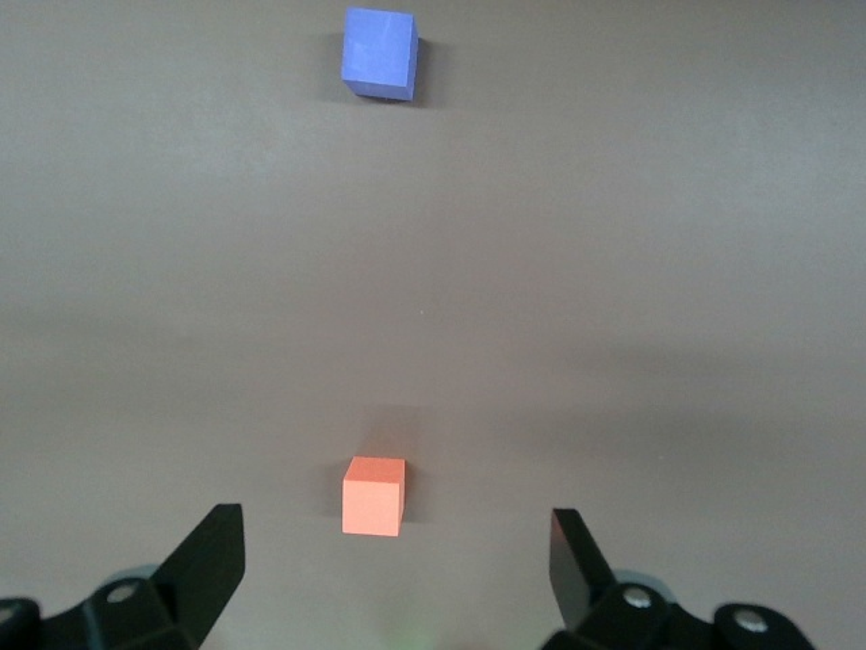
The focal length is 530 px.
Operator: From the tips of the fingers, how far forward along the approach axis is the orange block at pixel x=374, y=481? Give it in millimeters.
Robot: Roughly 382 mm.
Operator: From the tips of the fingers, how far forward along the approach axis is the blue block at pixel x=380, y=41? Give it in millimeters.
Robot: Roughly 332 mm.
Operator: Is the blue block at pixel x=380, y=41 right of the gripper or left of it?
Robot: The blue block at pixel x=380, y=41? left.
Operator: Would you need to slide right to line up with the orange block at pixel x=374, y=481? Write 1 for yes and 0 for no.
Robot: 0
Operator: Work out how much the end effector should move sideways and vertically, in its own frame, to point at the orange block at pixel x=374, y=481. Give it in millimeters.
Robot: Shift 52 mm to the left and 151 mm down.
